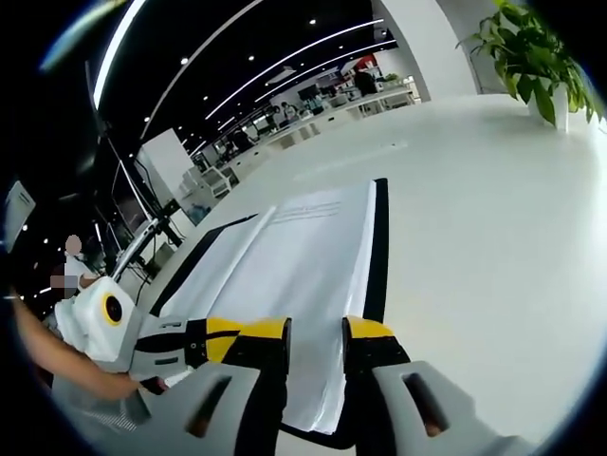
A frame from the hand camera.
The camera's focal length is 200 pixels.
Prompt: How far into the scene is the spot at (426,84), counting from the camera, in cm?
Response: 159.7

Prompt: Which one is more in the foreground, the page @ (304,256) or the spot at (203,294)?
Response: page @ (304,256)

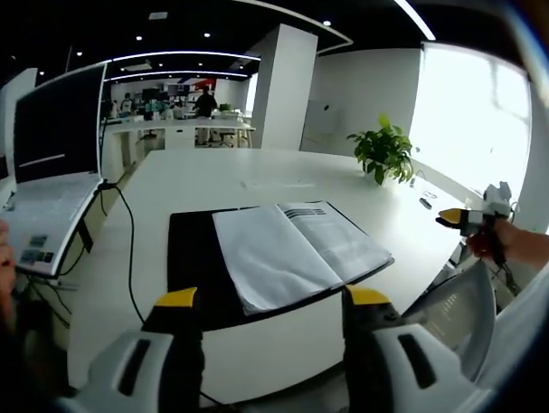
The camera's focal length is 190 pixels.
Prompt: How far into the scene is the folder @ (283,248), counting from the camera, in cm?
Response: 39.2

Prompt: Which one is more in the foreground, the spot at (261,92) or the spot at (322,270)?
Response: spot at (322,270)

